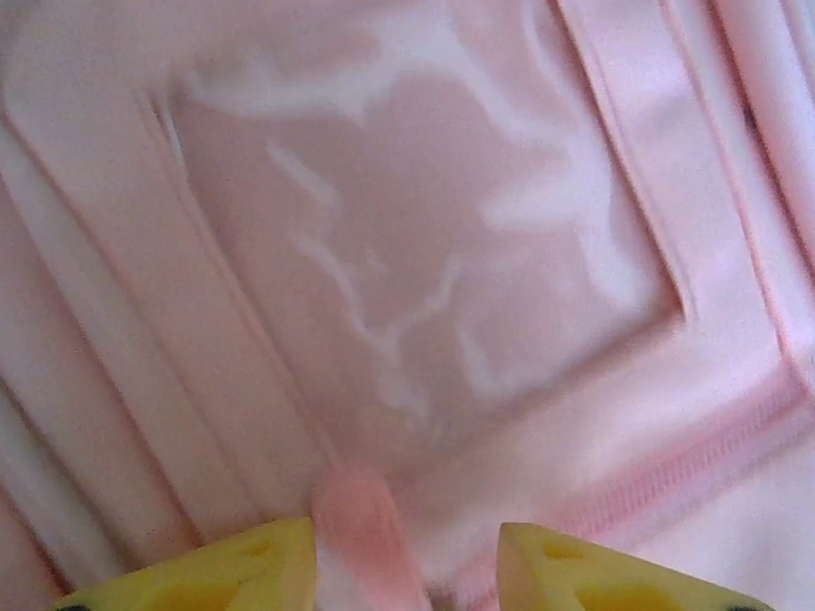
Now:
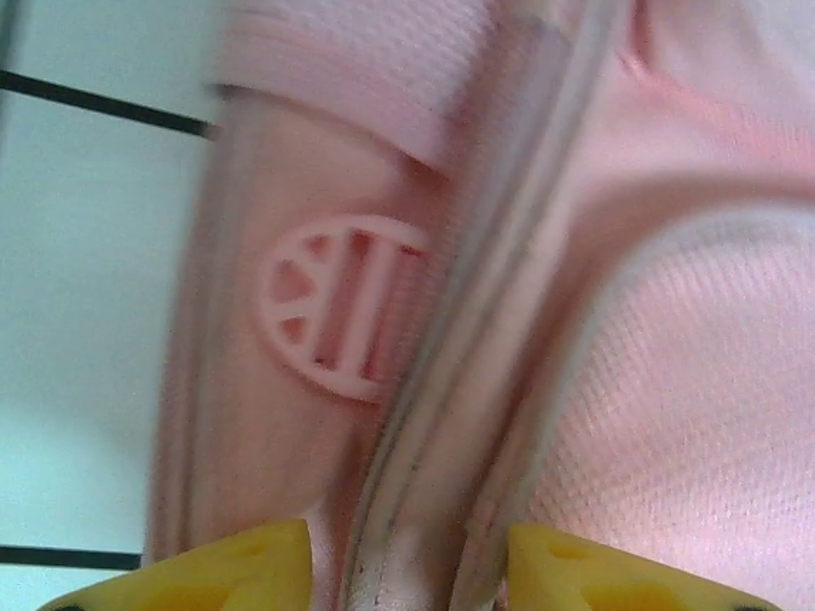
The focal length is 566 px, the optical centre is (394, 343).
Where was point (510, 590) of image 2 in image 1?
on the gripper
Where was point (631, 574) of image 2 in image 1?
on the gripper
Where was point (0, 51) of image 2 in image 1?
out of view
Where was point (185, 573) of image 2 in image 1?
on the gripper
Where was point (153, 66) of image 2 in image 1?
out of view
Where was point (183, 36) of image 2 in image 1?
out of view
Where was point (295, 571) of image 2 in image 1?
on the gripper
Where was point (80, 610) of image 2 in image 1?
on the gripper
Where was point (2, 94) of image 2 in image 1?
out of view
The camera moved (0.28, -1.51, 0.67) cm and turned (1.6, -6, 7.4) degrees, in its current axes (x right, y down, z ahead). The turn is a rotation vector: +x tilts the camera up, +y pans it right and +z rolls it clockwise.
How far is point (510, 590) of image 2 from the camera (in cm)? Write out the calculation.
Same point in image 1: it moves with the camera, so can't triangulate
Estimated depth ≈ 8.7 cm
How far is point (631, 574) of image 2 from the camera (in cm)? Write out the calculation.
Same point in image 1: it moves with the camera, so can't triangulate
Estimated depth ≈ 7.2 cm
